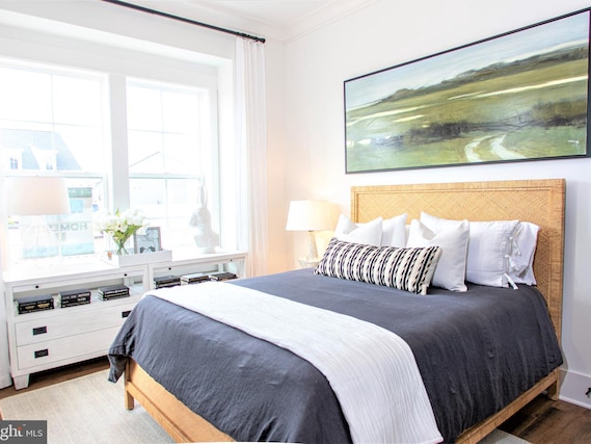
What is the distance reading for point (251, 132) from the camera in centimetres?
407

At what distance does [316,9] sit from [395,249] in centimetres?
245

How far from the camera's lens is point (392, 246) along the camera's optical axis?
2.59 metres

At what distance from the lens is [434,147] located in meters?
2.99

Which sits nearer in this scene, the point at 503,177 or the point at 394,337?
the point at 394,337

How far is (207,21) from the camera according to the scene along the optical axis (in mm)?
3786

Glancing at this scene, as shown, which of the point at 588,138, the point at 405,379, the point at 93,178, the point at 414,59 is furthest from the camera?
the point at 93,178

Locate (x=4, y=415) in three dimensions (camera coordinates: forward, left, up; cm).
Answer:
(244, 165, -110)

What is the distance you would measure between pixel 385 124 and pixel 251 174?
54.8 inches

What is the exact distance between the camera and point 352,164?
3.63 m

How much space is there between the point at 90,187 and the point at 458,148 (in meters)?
2.97

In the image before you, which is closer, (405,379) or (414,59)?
(405,379)

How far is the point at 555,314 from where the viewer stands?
238 cm

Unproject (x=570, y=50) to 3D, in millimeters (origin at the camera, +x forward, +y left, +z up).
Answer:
(2291, -1524, 949)

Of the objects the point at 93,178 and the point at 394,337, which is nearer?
the point at 394,337

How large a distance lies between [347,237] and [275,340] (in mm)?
1492

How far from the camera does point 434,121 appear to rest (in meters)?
2.97

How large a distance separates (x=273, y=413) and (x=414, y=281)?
1201mm

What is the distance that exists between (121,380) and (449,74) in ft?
9.99

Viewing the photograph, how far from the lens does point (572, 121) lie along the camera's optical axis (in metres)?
2.30

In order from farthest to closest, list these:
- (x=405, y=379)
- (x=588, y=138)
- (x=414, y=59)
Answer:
(x=414, y=59) → (x=588, y=138) → (x=405, y=379)

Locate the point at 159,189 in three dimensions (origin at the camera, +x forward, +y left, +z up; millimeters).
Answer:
(4054, 1295, 306)

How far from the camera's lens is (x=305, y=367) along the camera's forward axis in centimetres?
137
